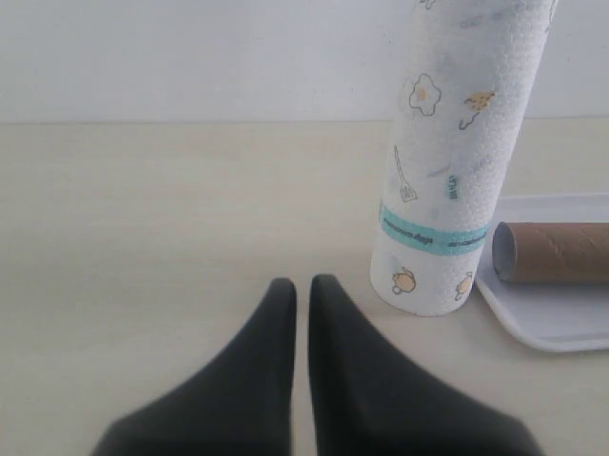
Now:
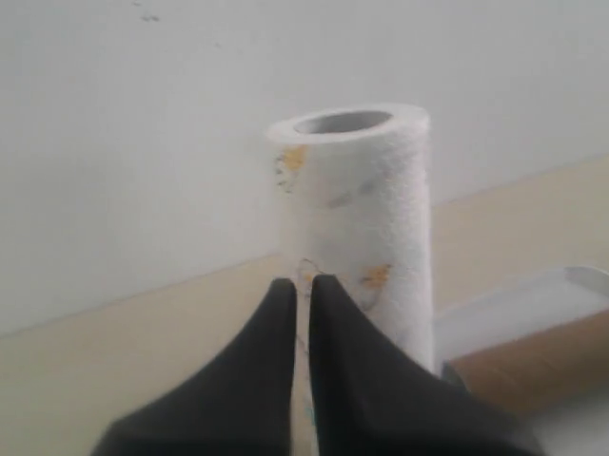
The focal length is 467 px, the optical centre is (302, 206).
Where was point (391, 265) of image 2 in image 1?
[494, 94]
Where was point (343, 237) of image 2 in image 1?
[462, 58]
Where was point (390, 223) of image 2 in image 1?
[506, 55]
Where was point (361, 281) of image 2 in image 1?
[465, 101]
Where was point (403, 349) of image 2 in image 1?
[478, 172]
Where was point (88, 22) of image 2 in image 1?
out of view
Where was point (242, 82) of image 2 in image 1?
out of view
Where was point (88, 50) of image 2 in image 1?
out of view
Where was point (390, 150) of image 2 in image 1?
out of view
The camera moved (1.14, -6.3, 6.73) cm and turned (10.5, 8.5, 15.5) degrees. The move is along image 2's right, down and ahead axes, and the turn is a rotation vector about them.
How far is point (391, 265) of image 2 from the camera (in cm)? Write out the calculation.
Same point in image 1: (494, 94)
Lens distortion: small
Corrected for the turn = (494, 94) rotated by (-10.5, -8.5, -15.5) degrees = (390, 149)
Disparity in y = 149 − 265 = -116 px
Pixels from centre = 149 − 206 = -57 px
Depth = (focal length × move down − pixels from centre × move ahead) ÷ disparity = (467 × (-6.3) − (-57) × 6.73) ÷ (-116) = (-2942.1 − (-383.61)) ÷ (-116) = -2558.49 ÷ (-116) = 22.1 cm
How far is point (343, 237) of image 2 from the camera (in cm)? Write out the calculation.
Same point in image 1: (462, 58)
Lens distortion: small
Corrected for the turn = (462, 58) rotated by (-10.5, -8.5, -15.5) degrees = (353, 125)
Disparity in y = 125 − 237 = -112 px
Pixels from centre = 125 − 206 = -81 px
Depth = (focal length × move down − pixels from centre × move ahead) ÷ disparity = (467 × (-6.3) − (-81) × 6.73) ÷ (-112) = (-2942.1 − (-545.13)) ÷ (-112) = -2396.97 ÷ (-112) = 21.4 cm
